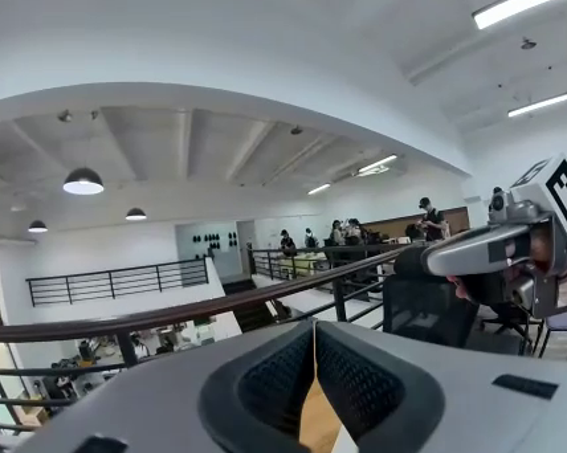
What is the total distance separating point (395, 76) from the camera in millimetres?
1956

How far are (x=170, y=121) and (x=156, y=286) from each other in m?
4.03

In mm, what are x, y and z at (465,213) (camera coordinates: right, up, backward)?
(4036, 283, -3375)

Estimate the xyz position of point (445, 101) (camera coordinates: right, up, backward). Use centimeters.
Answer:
(273.5, 221.8, -243.4)

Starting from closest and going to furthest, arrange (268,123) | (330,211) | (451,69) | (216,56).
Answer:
(216,56), (451,69), (268,123), (330,211)

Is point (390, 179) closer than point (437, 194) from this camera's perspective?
No

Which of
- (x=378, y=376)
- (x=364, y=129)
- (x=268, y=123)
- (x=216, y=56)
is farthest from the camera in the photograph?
(x=268, y=123)

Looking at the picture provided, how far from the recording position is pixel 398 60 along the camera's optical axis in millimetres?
1943

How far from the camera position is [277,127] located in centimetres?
354.4

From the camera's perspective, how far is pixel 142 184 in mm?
4638

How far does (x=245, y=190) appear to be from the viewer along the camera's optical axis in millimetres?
5868

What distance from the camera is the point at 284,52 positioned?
121.6 centimetres

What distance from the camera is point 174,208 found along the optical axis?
5.00 metres

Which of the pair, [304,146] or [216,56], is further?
[304,146]

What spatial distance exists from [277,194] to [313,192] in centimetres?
104.7

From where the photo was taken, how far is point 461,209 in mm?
3442

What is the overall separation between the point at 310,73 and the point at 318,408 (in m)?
1.91

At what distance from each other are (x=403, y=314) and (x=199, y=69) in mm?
1710

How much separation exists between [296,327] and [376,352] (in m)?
0.04

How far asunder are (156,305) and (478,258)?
6.11 metres

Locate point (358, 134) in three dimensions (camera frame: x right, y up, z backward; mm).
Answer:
(654, 836, -1614)

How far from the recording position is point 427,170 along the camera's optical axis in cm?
390.0

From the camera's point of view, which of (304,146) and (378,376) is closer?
(378,376)
